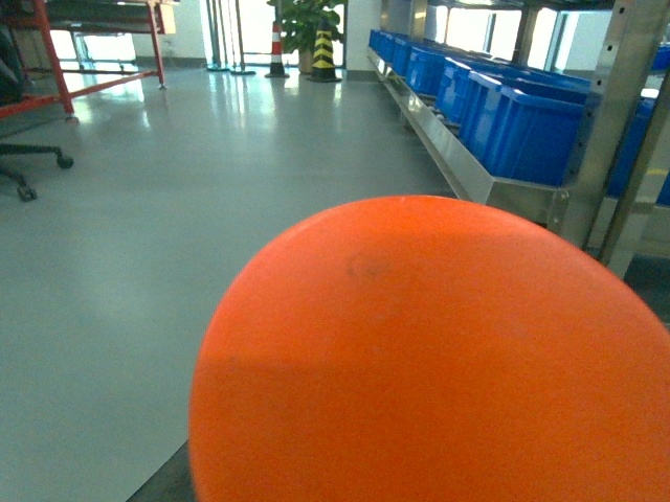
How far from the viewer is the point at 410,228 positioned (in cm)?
8.4

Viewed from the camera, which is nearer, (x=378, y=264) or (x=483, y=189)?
(x=378, y=264)

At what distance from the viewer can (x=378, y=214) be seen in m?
0.09

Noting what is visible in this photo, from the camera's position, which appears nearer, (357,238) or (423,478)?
(423,478)

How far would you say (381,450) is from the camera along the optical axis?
6.0 cm

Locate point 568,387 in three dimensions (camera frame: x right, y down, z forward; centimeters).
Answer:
(3.4, 1.9, 6.3)

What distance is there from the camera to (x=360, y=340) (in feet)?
0.22

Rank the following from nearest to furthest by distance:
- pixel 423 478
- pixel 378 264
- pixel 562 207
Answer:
pixel 423 478 → pixel 378 264 → pixel 562 207

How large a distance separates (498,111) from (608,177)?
0.25 metres

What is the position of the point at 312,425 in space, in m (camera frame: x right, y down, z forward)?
(-0.004, 0.025, 0.063)

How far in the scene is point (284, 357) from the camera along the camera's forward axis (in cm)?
6.9

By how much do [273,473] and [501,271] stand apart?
51 millimetres

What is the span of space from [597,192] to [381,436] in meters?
0.83

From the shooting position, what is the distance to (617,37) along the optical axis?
627 millimetres

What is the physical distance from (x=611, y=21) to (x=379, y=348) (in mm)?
813

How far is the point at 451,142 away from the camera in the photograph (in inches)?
41.91

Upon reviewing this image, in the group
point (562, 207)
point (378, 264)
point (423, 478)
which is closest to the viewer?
point (423, 478)

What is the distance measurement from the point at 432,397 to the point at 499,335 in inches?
0.61

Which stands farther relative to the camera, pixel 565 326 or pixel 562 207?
pixel 562 207

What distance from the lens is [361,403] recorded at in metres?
0.06

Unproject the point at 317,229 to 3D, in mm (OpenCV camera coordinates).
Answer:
(-5, -6, 86)

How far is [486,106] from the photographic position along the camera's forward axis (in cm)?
94.2
